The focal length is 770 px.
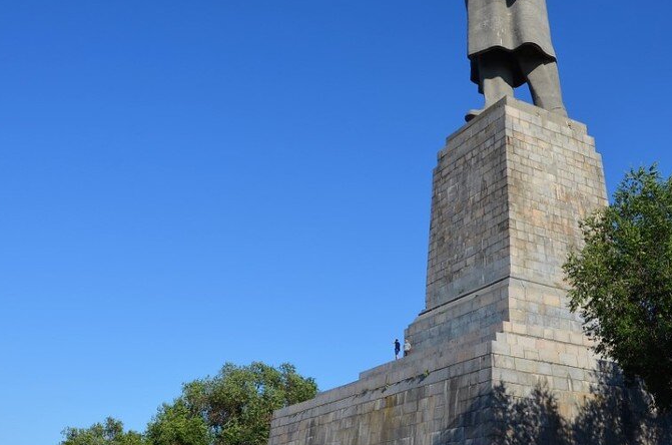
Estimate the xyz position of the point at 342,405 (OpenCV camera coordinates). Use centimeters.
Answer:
(18, 492, 2084)

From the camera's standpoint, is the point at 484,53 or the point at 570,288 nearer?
the point at 570,288

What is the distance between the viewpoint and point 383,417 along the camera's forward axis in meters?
18.9

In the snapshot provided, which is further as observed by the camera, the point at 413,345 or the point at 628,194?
the point at 413,345

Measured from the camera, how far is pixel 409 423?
17.8 meters

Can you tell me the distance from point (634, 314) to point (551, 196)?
7.40 metres

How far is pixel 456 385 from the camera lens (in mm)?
16893

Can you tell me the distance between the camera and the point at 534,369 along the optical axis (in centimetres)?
1663

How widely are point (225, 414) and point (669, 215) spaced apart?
37.7 meters

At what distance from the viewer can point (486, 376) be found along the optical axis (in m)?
16.1

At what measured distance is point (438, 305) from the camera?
21166 millimetres

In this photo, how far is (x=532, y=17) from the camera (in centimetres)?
2256

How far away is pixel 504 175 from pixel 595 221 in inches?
142

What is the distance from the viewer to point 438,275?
21.7 metres

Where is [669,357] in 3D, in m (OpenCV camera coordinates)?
(5.91, 2.39, 13.38)

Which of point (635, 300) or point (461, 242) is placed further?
point (461, 242)

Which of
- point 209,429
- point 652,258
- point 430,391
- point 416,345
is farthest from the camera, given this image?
point 209,429

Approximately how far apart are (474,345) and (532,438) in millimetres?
2336

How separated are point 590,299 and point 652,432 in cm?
396

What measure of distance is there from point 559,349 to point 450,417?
3003 millimetres

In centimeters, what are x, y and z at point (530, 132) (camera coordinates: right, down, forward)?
(549, -253, 2135)

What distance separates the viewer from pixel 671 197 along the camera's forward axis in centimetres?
1465

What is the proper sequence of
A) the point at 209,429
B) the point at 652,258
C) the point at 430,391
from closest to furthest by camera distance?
the point at 652,258, the point at 430,391, the point at 209,429
